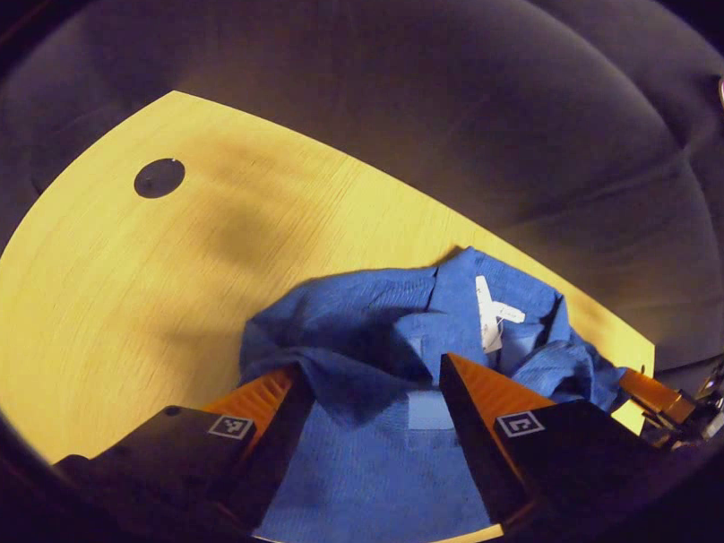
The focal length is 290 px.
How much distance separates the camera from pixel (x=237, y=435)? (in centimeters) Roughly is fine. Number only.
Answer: 7
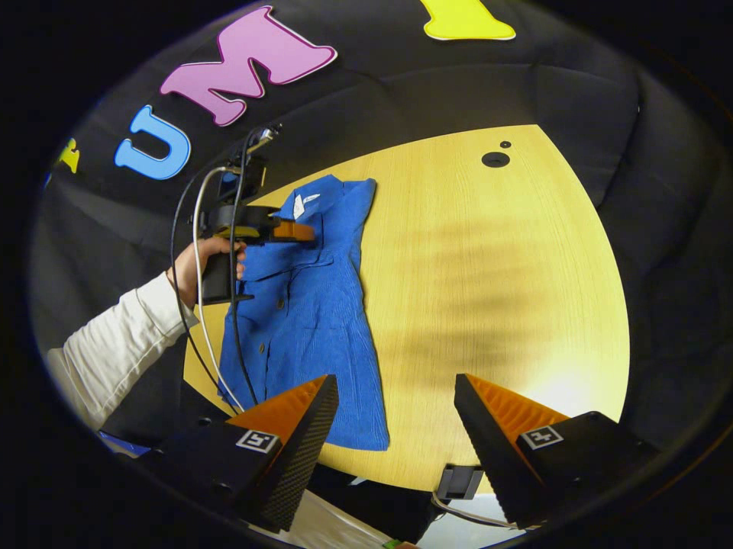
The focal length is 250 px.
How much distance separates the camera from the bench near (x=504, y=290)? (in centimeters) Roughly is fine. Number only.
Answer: 28
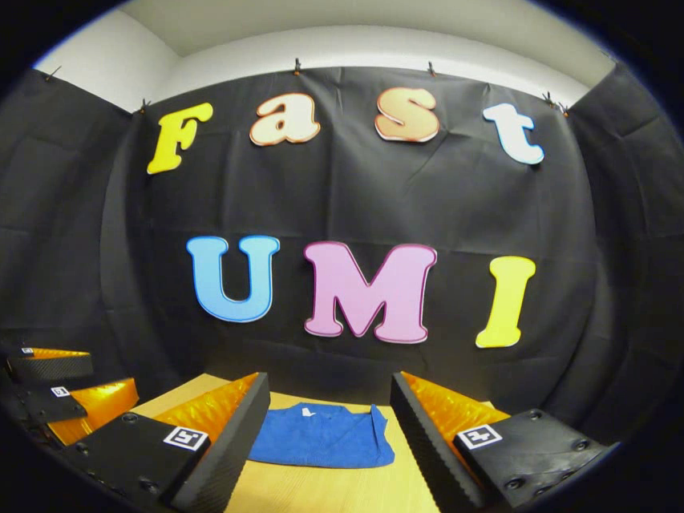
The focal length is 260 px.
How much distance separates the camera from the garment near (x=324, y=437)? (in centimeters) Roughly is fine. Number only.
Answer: 54
